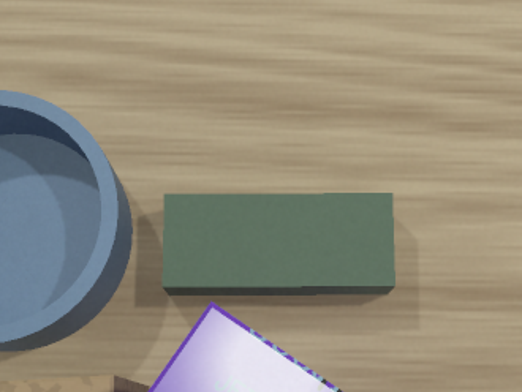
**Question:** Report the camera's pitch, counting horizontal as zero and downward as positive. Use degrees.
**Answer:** 77°

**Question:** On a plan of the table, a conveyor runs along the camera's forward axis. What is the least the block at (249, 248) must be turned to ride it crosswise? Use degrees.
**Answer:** 0°

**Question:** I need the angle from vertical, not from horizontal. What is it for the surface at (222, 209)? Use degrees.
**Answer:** 90°

